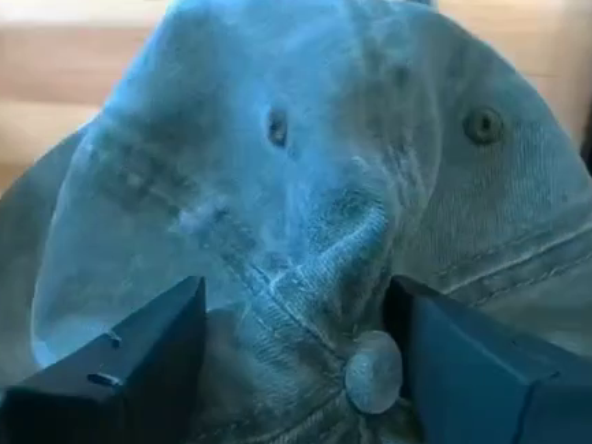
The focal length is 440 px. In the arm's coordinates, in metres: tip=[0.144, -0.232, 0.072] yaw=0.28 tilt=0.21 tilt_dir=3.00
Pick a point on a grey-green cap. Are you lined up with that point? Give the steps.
Grey-green cap: at (335, 202)
Spot straight below the gripper: (304, 291)
Offset right in the picture ≈ 0.007 m
Offset up in the picture ≈ 0.025 m
Picture right, in the arm's axes = (cos(yaw), sin(yaw)) = (cos(0.28), sin(0.28)) = (0.961, 0.276)
Picture up, in the arm's axes = (-sin(yaw), cos(yaw)) = (-0.276, 0.961)
Move = offset right × picture right + offset up × picture up = 0.007 × (0.961, 0.276) + 0.025 × (-0.276, 0.961) = (0.000, 0.026) m
Target = tip + move = (0.144, -0.232) + (0.000, 0.026) = (0.144, -0.206) m
Distance to move = √(0.000² + 0.026²) = 0.026 m
Lined up (within 0.02 m)? 0.026 ≥ 0.02, so no
